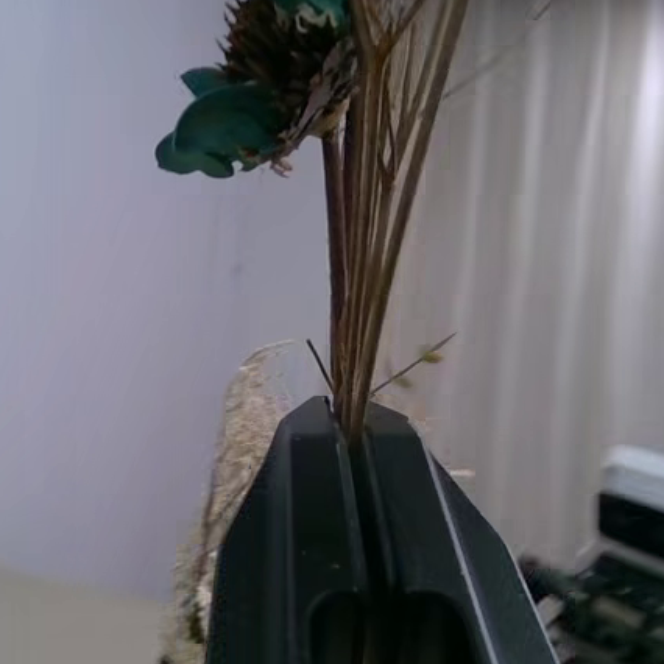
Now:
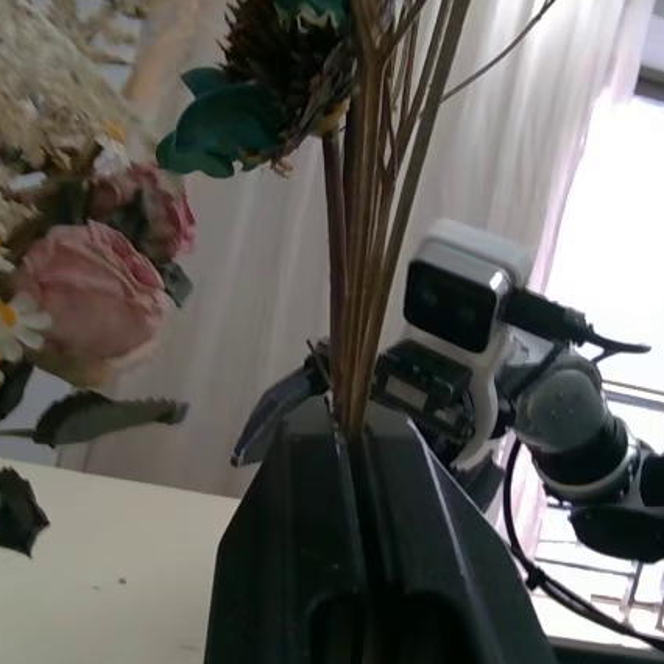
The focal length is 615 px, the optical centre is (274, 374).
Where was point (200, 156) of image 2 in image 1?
on the gripper
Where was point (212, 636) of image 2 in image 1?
on the gripper
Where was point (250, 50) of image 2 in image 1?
on the gripper
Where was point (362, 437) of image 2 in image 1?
on the gripper
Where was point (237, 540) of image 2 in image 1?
on the gripper
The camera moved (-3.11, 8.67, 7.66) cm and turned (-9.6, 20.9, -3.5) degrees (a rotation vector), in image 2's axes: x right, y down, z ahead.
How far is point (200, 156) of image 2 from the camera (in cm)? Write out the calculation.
In image 1: it moves with the camera, so can't triangulate
Estimated depth ≈ 10.2 cm
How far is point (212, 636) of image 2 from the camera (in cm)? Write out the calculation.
In image 1: it moves with the camera, so can't triangulate
Estimated depth ≈ 6.2 cm
